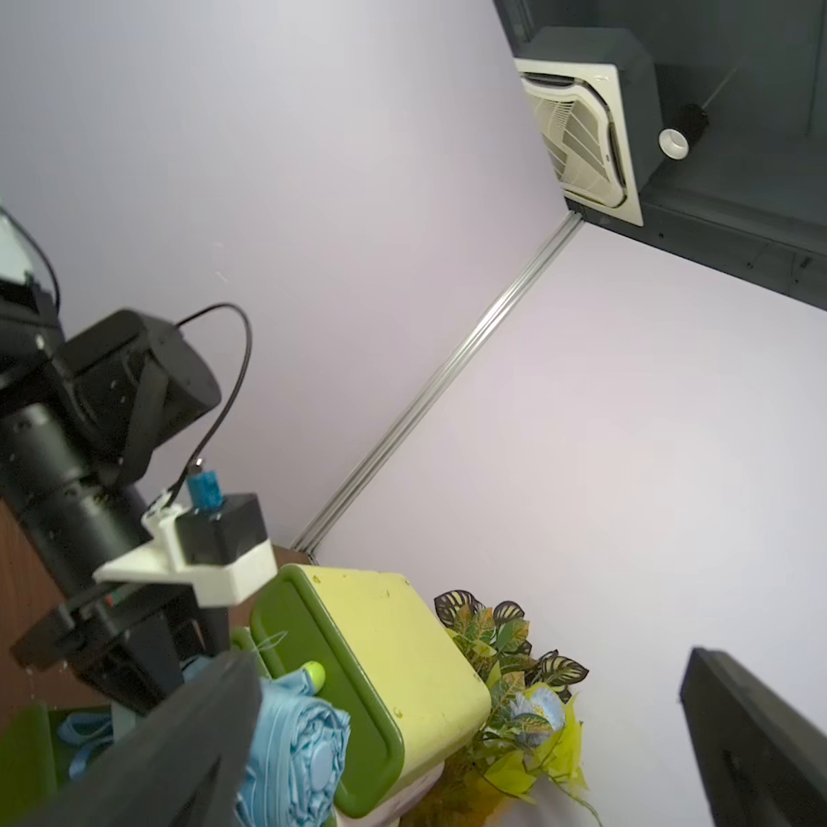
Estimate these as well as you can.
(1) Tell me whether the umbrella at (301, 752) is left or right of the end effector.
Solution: Left, that's it.
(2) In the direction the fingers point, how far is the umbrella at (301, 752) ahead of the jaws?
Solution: Still 8.0cm.
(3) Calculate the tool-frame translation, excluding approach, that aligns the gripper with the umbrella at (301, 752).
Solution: You'd move 8.0cm to the left and 16.7cm down.
